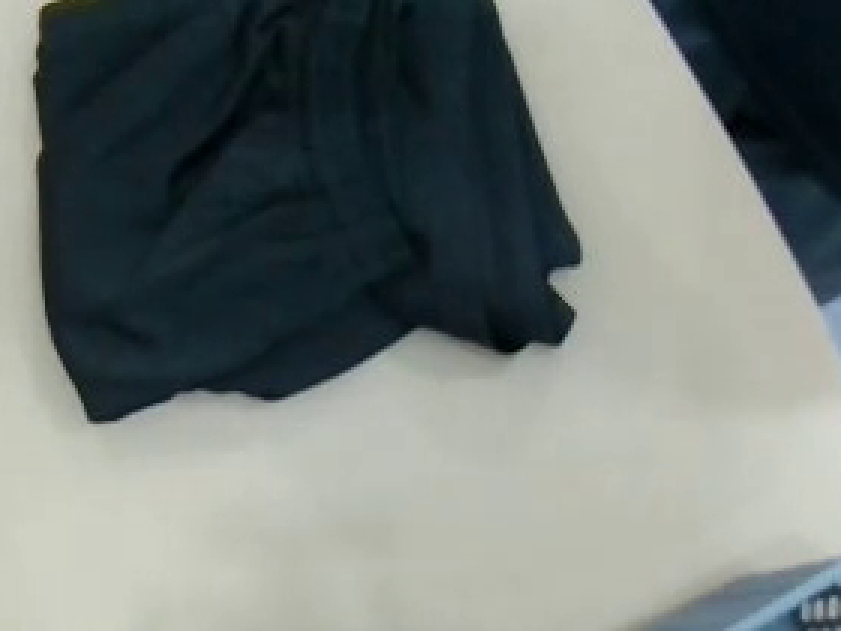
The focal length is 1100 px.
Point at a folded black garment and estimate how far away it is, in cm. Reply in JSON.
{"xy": [283, 175], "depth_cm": 48.2}
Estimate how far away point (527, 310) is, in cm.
48.6
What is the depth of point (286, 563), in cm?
50.1
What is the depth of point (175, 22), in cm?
49.5
